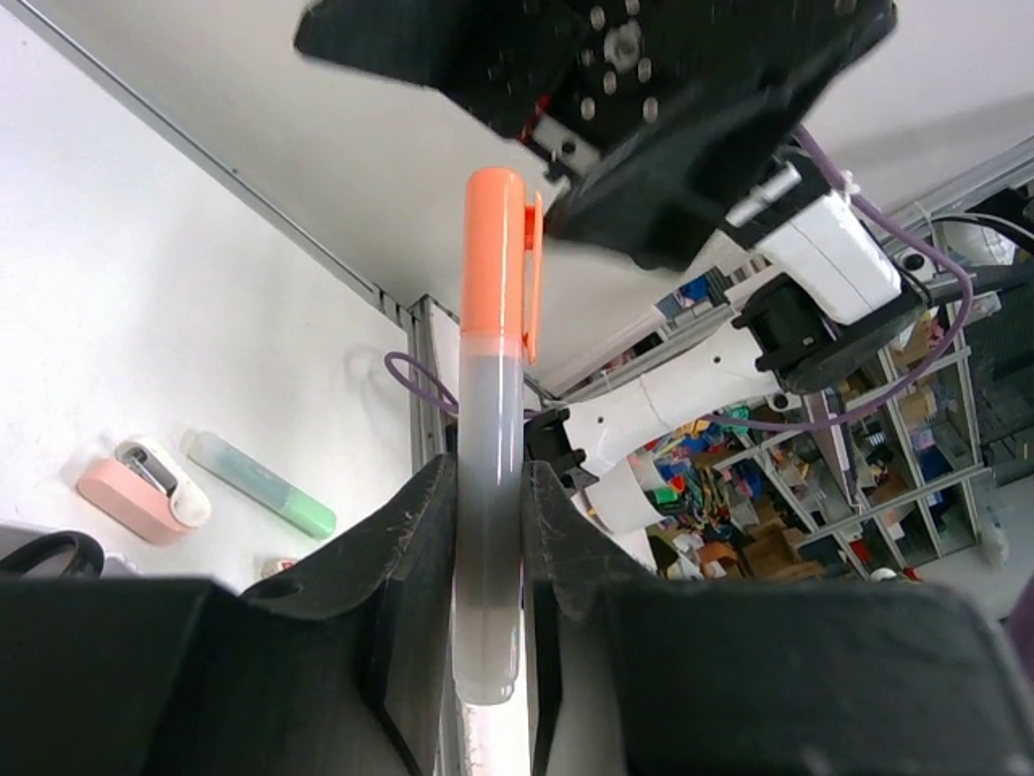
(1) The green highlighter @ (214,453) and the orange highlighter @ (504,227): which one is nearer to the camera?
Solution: The orange highlighter
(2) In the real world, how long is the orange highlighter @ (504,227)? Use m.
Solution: 0.114 meters
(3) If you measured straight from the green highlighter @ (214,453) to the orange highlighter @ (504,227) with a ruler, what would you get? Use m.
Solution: 0.349 meters
